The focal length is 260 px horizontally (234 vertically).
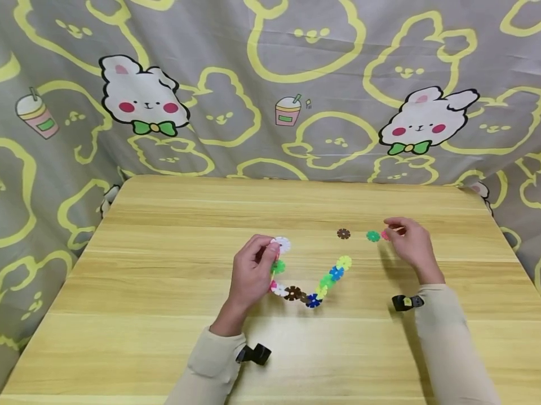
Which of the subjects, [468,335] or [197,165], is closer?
[468,335]

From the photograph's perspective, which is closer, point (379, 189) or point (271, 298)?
point (271, 298)

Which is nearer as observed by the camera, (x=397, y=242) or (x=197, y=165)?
(x=397, y=242)

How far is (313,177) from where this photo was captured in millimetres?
736

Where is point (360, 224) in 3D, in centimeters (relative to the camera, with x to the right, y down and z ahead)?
(22.9, 6.2, 64.6)

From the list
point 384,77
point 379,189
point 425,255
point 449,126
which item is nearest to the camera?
point 425,255

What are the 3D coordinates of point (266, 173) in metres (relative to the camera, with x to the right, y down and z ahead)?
(-0.010, -0.092, 0.744)

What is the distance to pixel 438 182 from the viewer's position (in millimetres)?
717

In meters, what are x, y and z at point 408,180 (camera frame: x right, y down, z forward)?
(0.392, -0.071, 0.714)

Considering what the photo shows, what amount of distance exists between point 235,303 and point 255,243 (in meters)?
0.100

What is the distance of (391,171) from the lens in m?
0.699

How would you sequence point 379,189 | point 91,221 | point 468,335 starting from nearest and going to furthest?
1. point 468,335
2. point 91,221
3. point 379,189

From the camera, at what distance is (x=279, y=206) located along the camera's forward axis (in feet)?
2.241

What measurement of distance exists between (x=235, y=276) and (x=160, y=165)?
0.478 meters

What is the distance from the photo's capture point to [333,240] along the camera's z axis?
616mm

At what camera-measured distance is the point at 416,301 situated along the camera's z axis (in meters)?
0.426

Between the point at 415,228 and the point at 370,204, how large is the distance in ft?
0.722

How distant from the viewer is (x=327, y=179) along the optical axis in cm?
73.5

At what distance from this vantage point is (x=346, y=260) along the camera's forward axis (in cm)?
45.8

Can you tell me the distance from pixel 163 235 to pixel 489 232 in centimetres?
80.4

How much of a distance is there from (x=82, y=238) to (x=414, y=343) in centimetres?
74.5

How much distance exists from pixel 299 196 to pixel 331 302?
30.5 cm

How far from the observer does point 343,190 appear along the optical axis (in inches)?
28.43
